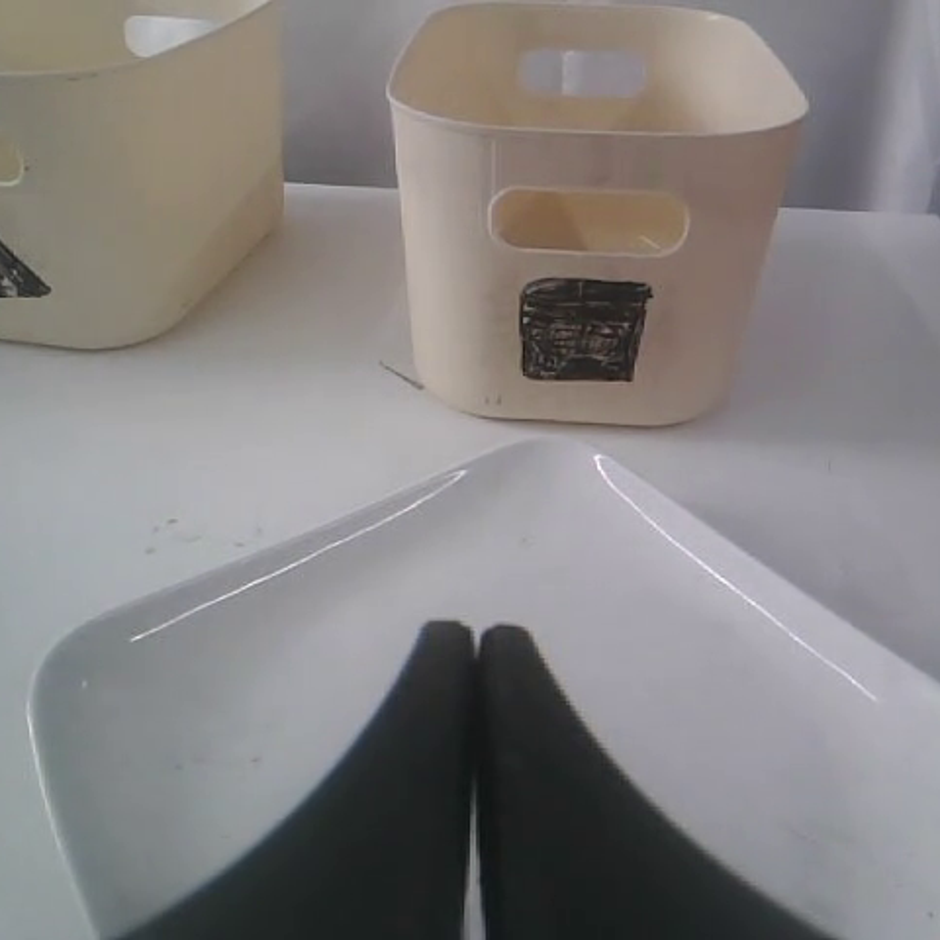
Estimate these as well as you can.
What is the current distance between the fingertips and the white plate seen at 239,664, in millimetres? The separation between the fingertips and the white plate seen at 239,664 measures 241 millimetres.
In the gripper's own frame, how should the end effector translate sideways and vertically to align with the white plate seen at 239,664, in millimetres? Aligning the claw with the white plate seen at 239,664 in the gripper's frame takes 79 millimetres to the left and 125 millimetres down.
